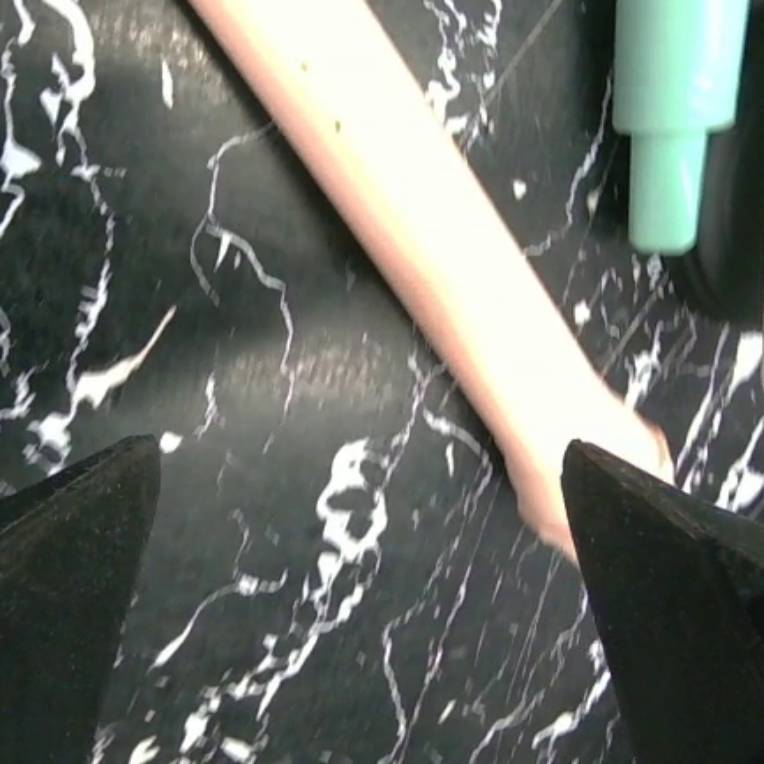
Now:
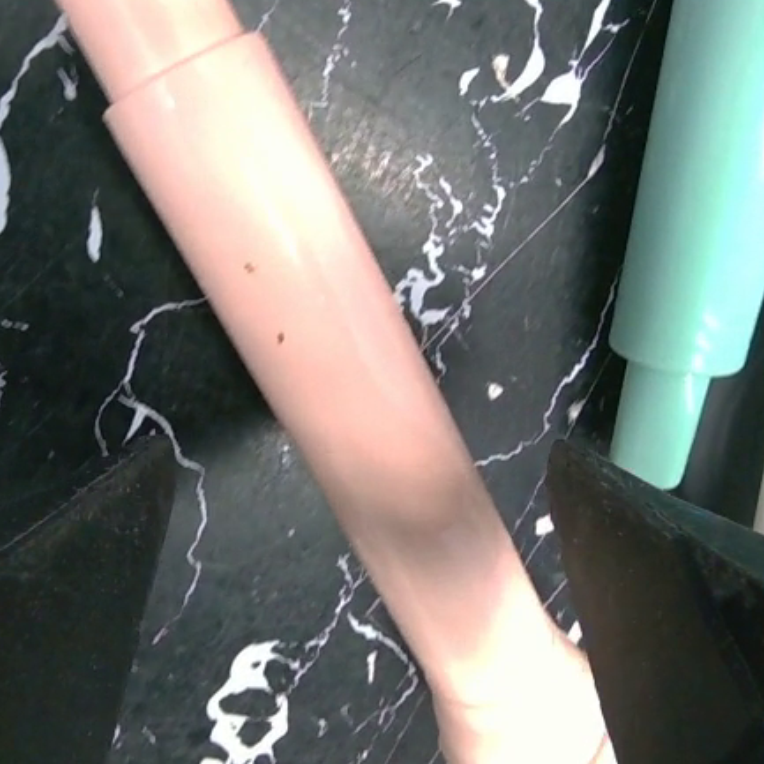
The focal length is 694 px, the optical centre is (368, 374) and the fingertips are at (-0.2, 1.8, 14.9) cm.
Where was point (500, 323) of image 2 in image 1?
[514, 125]
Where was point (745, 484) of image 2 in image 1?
[752, 248]
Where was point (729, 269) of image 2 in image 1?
[707, 29]
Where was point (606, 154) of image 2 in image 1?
out of view
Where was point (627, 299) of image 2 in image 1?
[622, 77]
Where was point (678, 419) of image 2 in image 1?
[684, 178]
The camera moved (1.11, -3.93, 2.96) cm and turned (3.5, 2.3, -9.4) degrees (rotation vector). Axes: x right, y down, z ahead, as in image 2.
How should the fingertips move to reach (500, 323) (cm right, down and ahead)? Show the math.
In image 1: (514, 125)
Lens distortion: small
With the camera's turn undone = (514, 125) rotated by (-3.5, -2.3, 9.4) degrees = (517, 198)
Parallax in y = 198 - 323 = -125 px
Pixels from centre = 198 - 374 = -176 px
Depth = (focal length * move down - pixels from centre * move ahead) / parallax = (694 * (-3.93) - (-176) * 2.96) / (-125) = (-2727.42 - (-520.96)) / (-125) = -2206.46 / (-125) = 17.7 cm
Right of the camera = (x - centre x) * depth / focal length = (500 - 368) * 17.7 / 694 = 3.4 cm
Down from the camera = (y - centre y) * depth / focal length = (323 - 374) * 17.7 / 694 = -1.3 cm
From the fingertips = (right, down, depth) - fingertips = (3.4, -1.3, 17.7) - (-0.2, 1.8, 14.9) = (3.6, -3.1, 2.8) cm
If I closed now, would that point be between the fingertips? no
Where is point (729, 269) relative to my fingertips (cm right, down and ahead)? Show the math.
In image 1: (707, 29)
Lens distortion: small
With the camera's turn undone = (707, 29) rotated by (-3.5, -2.3, 9.4) degrees = (711, 141)
Parallax in y = 141 - 269 = -128 px
Pixels from centre = 141 - 374 = -233 px
Depth = (focal length * move down - pixels from centre * move ahead) / parallax = (694 * (-3.93) - (-233) * 2.96) / (-128) = (-2727.42 - (-689.68)) / (-128) = -2037.74 / (-128) = 15.9 cm
Right of the camera = (x - centre x) * depth / focal length = (729 - 368) * 15.9 / 694 = 8.3 cm
Down from the camera = (y - centre y) * depth / focal length = (269 - 374) * 15.9 / 694 = -2.4 cm
From the fingertips = (right, down, depth) - fingertips = (8.3, -2.4, 15.9) - (-0.2, 1.8, 14.9) = (8.5, -4.2, 1.0) cm
If I closed now, would that point be between the fingertips? no
